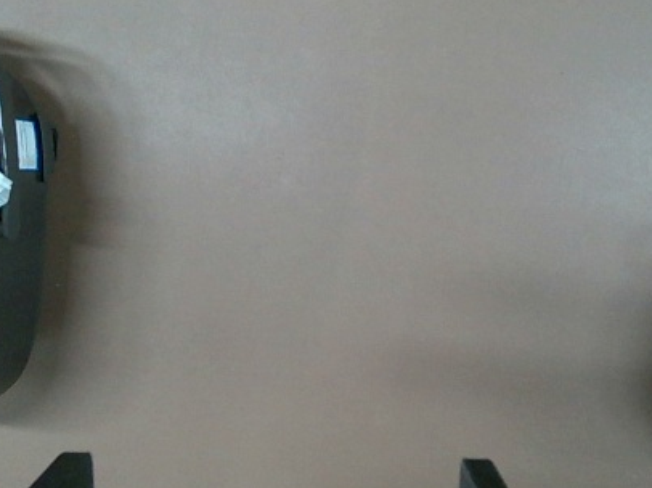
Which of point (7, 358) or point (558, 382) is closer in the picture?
point (7, 358)

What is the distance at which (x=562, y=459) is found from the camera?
2.127 ft

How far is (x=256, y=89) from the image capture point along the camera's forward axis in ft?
2.058

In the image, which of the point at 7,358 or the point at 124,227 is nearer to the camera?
the point at 7,358

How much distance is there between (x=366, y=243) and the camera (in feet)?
2.088

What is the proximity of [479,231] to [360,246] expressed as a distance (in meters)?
0.120

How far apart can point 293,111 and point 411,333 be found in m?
0.256

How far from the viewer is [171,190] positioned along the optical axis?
2.104 ft

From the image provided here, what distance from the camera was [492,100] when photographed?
2.028 ft

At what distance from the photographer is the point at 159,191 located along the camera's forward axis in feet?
2.105

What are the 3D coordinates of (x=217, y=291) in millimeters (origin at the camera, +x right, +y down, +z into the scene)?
(-114, 50, 649)

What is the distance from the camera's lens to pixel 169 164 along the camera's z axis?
63.9cm

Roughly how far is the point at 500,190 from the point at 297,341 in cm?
25.7

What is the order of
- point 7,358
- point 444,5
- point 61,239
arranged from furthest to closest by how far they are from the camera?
point 61,239 > point 444,5 > point 7,358

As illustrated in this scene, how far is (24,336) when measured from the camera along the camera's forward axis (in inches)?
23.56

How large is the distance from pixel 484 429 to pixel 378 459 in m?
0.116

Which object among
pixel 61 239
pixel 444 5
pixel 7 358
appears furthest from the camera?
pixel 61 239

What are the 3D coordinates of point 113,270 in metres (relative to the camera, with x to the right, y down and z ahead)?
(-0.225, 0.028, 0.652)

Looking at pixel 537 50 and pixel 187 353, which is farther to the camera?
pixel 187 353

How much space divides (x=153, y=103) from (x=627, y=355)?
0.548 m

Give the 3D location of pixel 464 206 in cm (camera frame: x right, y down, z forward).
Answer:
(13.9, -3.8, 62.9)

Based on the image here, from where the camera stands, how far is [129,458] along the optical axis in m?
0.671

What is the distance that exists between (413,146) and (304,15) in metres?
0.169
